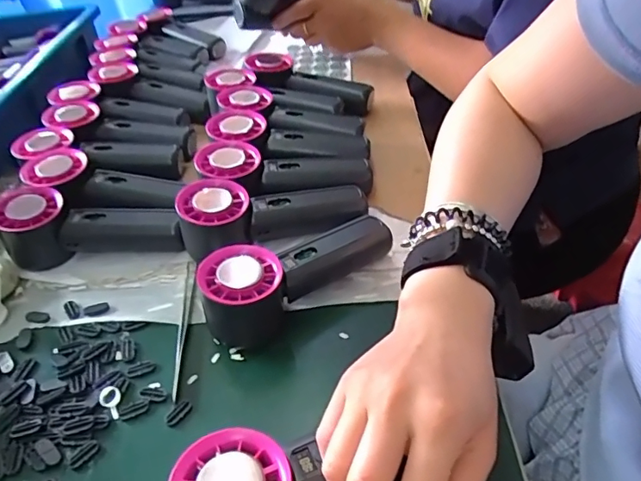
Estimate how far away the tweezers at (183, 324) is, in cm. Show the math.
Edges: (193, 262), (173, 403)
Real size across the view ≈ 10.6 cm
Size in pixels = √((193 − 173)² + (403 − 262)²) = 142 px
Focal length ≈ 510 px
Distance = focal length × real size / size in pixels = 510 × 10.6 / 142 = 38.1 cm
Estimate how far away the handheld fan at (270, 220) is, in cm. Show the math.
Edges: (180, 232), (360, 189)
Real size across the view ≈ 15.7 cm
Size in pixels = √((360 − 180)² + (232 − 189)²) = 185 px
Distance = focal length × real size / size in pixels = 510 × 15.7 / 185 = 43.3 cm
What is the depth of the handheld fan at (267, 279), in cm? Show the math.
Edges: (199, 292), (392, 244)
Real size across the view ≈ 14.9 cm
Size in pixels = √((392 − 199)² + (292 − 244)²) = 199 px
Distance = focal length × real size / size in pixels = 510 × 14.9 / 199 = 38.2 cm
